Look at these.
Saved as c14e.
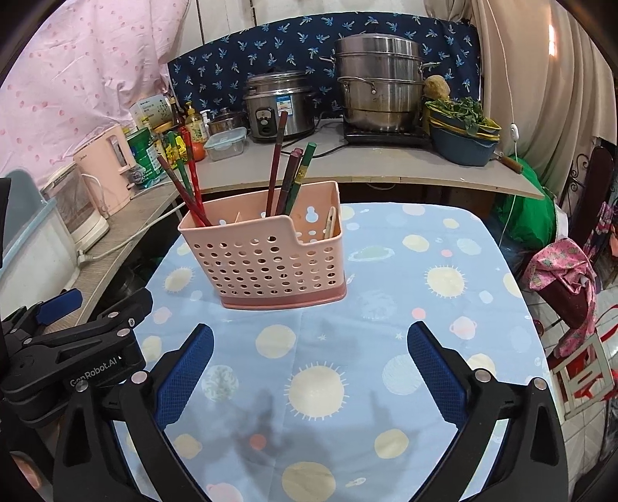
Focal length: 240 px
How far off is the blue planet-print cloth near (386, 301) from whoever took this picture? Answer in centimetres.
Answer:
About 30.4 centimetres
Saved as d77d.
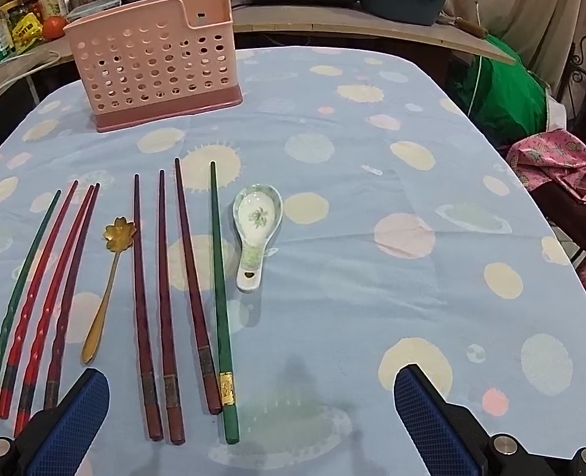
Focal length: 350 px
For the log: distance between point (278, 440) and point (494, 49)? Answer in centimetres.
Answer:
About 91.7 centimetres
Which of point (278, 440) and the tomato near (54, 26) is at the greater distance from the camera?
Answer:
The tomato near (54, 26)
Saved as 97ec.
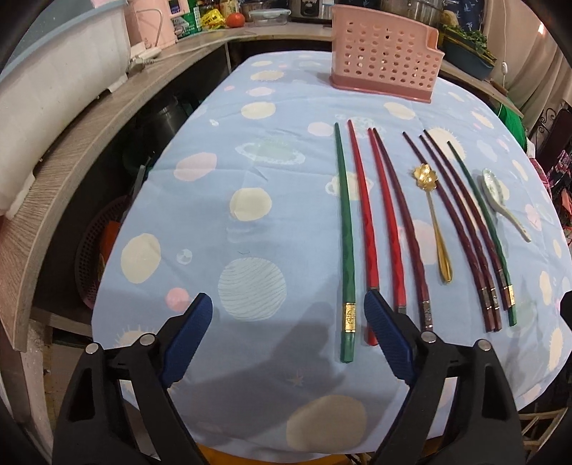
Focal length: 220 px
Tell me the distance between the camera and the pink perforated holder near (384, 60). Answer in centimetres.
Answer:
About 23.0 centimetres
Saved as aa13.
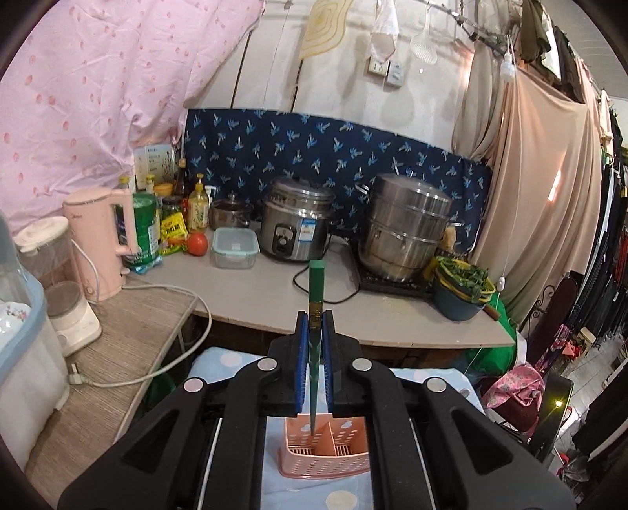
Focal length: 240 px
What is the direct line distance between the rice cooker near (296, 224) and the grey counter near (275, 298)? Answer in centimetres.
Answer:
About 24.5 centimetres
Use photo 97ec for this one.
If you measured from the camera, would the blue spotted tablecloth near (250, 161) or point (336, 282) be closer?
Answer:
Point (336, 282)
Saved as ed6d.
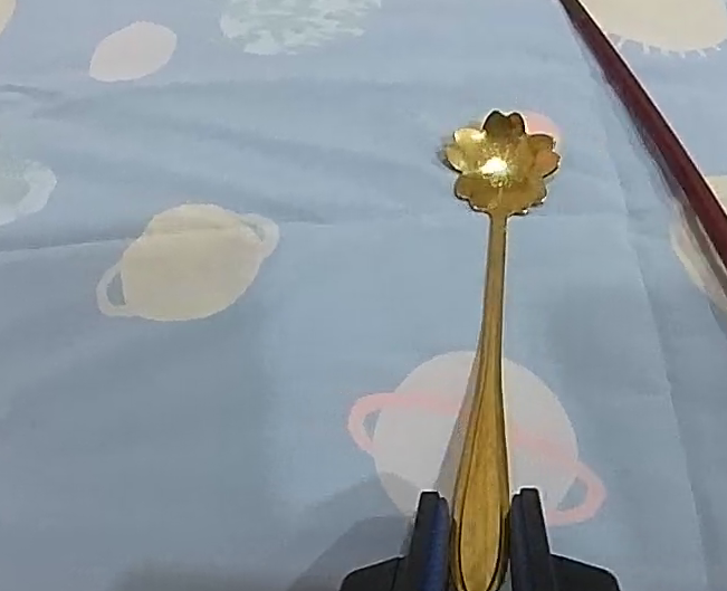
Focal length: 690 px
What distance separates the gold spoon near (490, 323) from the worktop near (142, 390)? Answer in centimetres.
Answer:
About 7.9 centimetres
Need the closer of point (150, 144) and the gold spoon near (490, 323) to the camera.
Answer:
The gold spoon near (490, 323)
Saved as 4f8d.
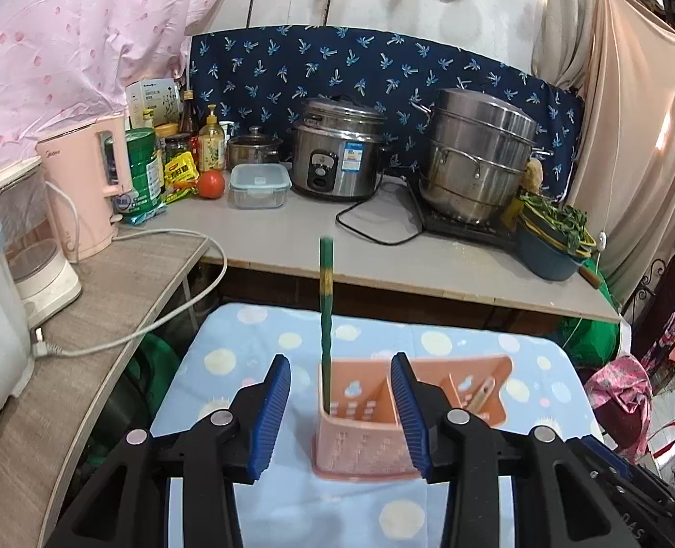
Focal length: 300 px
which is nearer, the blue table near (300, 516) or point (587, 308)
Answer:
The blue table near (300, 516)
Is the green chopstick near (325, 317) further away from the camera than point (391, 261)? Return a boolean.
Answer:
False
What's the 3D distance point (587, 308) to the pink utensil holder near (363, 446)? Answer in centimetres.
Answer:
About 70.4 centimetres
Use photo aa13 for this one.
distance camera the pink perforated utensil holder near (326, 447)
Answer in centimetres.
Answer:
About 26.8 centimetres
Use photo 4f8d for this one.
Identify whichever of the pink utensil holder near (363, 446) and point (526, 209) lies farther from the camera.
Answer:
Point (526, 209)
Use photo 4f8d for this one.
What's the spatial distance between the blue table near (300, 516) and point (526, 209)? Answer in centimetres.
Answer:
About 77.6 centimetres
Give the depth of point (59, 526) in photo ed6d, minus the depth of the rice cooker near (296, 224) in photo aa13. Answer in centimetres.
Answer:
-61.3 centimetres
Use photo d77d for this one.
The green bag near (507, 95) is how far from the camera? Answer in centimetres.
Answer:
About 78.2 centimetres
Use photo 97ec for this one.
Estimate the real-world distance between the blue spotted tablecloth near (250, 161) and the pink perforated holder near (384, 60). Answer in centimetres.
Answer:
About 26.3 centimetres
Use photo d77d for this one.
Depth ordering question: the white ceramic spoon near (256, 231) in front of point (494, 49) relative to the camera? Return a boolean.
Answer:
True
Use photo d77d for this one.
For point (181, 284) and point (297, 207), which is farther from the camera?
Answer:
Point (297, 207)
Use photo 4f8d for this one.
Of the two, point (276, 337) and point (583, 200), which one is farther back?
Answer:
Point (583, 200)
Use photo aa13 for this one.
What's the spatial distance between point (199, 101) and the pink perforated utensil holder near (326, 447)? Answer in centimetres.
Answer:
About 130.5 centimetres
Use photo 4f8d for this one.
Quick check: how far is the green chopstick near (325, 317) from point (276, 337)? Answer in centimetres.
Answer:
About 24.6 centimetres
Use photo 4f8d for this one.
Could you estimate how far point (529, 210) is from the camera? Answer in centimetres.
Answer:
About 61.6 centimetres
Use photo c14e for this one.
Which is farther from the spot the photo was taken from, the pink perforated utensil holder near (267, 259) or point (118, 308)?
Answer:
The pink perforated utensil holder near (267, 259)
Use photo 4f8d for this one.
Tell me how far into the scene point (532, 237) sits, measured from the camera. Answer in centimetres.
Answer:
About 61.5 centimetres
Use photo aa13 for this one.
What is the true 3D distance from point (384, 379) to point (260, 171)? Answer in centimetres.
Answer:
About 101.4 centimetres
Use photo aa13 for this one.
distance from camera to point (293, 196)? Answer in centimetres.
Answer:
About 73.4 centimetres
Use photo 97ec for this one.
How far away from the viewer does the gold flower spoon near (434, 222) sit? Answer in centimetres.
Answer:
About 16.3 centimetres
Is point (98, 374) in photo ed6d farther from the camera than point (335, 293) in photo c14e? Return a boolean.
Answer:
False
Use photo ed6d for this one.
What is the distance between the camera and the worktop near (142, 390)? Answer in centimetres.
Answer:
About 14.6 centimetres
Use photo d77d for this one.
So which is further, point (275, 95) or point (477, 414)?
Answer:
Point (275, 95)
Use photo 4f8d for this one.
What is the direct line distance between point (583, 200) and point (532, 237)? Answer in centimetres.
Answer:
About 48.5 centimetres
